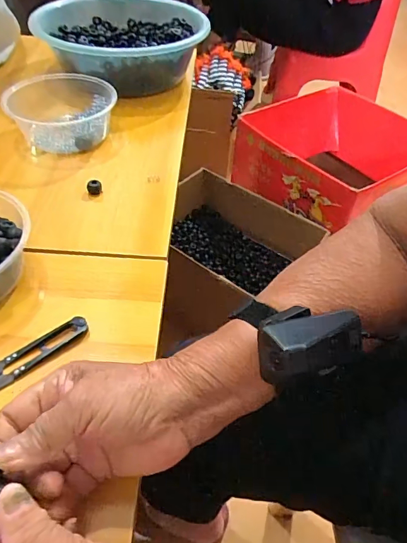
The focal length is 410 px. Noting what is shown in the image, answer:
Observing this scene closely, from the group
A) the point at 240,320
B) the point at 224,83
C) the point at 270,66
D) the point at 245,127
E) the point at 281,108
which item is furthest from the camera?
the point at 270,66

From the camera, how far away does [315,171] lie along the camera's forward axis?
2.740 ft

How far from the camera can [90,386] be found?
24.2 centimetres

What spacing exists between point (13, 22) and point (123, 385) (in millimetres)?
698

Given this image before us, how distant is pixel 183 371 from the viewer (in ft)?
0.839

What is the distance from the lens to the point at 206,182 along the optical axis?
0.983 m

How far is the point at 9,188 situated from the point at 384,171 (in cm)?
98.0

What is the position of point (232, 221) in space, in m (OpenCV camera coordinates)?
(0.072, -0.125, 1.022)

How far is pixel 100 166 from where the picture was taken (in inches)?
21.35

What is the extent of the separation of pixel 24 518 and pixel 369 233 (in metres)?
0.277

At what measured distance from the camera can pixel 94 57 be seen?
58.6 cm

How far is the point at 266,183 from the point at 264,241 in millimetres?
144

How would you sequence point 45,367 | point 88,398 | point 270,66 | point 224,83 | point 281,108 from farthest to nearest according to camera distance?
1. point 270,66
2. point 224,83
3. point 281,108
4. point 45,367
5. point 88,398

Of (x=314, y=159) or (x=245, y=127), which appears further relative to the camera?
(x=314, y=159)

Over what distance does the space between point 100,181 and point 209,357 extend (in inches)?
13.02

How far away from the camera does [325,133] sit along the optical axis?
111.8 cm

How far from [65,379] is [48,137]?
0.396m

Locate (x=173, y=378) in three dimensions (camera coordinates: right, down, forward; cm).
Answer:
(-1.8, 6.5, 25.3)

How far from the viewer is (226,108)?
3.897ft

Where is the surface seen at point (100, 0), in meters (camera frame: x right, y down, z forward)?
(-0.185, -0.486, 0.738)

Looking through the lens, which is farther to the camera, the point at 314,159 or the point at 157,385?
the point at 314,159

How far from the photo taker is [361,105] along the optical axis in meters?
1.047

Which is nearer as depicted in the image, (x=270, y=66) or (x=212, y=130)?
(x=212, y=130)
